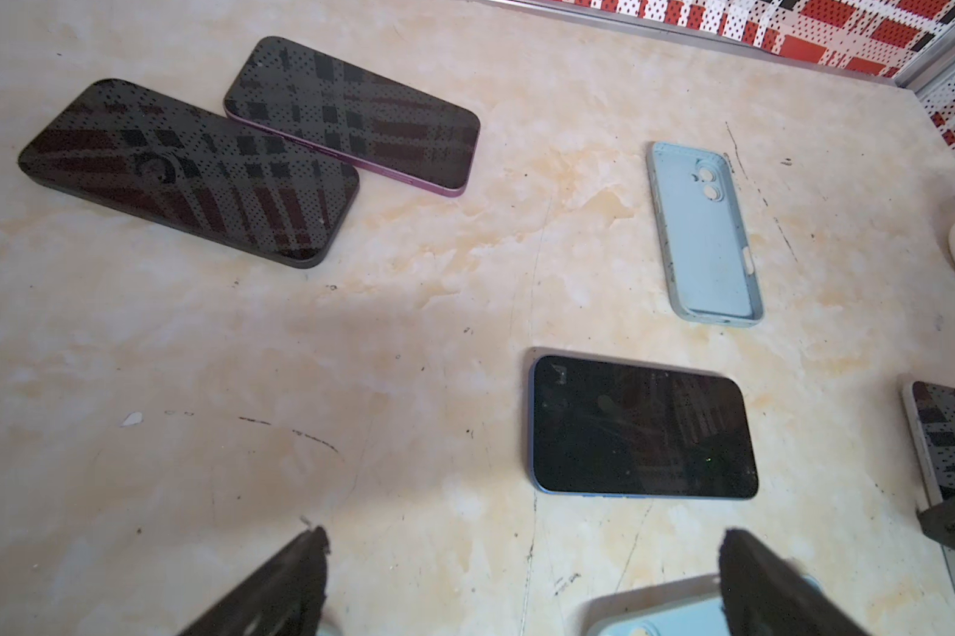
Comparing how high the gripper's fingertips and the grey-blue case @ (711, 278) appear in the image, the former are lower.
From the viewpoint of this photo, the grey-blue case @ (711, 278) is 311 mm away.
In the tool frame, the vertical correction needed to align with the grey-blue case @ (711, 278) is 24 mm down.
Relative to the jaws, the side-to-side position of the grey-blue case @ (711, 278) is 145 mm right.
